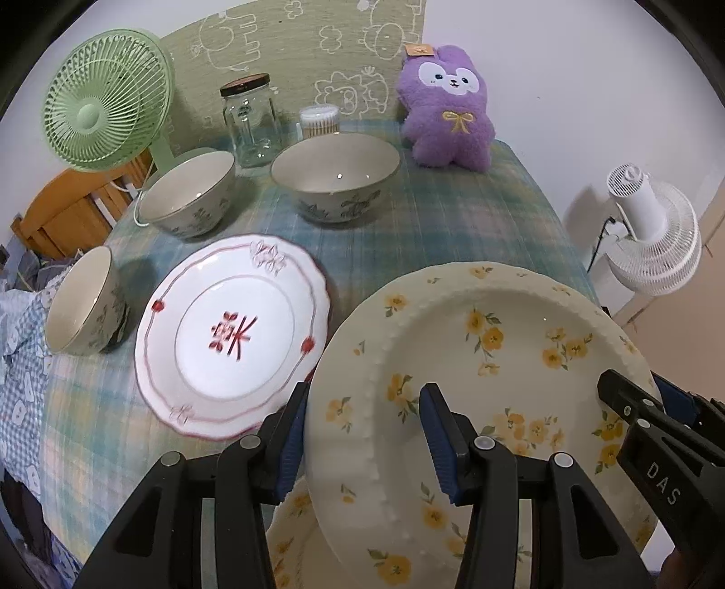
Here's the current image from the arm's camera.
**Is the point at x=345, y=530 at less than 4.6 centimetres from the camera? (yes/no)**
no

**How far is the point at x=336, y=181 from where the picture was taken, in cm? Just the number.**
28

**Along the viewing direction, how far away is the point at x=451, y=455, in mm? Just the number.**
71

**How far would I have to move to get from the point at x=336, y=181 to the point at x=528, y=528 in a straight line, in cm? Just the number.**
33

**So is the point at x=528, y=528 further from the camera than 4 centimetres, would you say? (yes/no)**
yes

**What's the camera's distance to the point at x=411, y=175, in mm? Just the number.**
327

